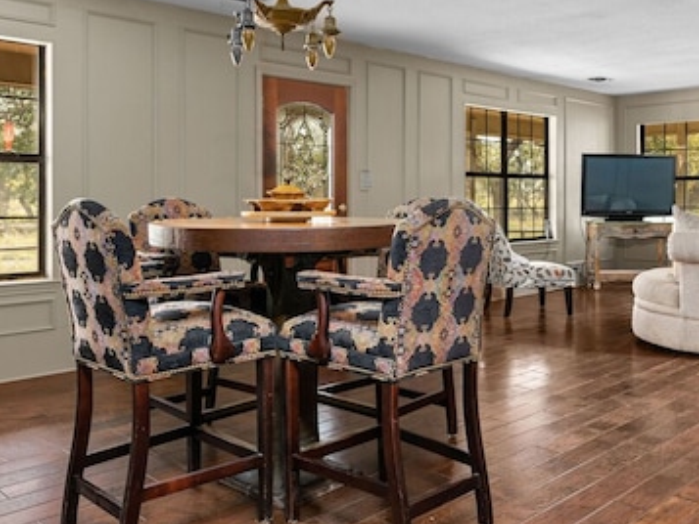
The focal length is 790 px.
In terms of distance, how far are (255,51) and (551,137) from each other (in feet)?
14.4

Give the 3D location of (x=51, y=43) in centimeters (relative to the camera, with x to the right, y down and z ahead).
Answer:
(-178, -131, 462)

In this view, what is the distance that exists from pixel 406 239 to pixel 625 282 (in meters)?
7.15

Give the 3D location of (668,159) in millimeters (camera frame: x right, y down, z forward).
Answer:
(3555, -1150, 8646)

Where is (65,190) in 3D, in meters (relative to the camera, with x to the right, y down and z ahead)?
(-1.71, -0.44, 4.76)

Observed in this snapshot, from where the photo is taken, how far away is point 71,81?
4.72 meters

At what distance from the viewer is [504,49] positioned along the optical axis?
6680mm

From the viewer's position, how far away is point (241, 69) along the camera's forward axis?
556cm

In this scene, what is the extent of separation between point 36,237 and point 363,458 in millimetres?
2669

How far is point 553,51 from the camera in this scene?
6732mm

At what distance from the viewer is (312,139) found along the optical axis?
6166 millimetres

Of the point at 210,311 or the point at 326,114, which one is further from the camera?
the point at 326,114

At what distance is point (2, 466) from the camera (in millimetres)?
3192

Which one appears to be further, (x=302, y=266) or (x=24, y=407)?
(x=24, y=407)

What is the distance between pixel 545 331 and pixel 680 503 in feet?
11.0

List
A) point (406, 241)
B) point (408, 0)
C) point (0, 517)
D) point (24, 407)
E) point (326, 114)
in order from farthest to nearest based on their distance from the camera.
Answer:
1. point (326, 114)
2. point (408, 0)
3. point (24, 407)
4. point (0, 517)
5. point (406, 241)

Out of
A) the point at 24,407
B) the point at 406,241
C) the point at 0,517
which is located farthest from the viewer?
the point at 24,407

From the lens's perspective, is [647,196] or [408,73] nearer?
[408,73]

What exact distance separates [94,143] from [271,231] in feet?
9.39

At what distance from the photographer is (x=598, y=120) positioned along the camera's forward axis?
366 inches

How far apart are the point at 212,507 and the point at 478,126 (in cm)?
599

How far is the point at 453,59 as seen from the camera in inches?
282

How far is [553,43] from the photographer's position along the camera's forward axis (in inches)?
252
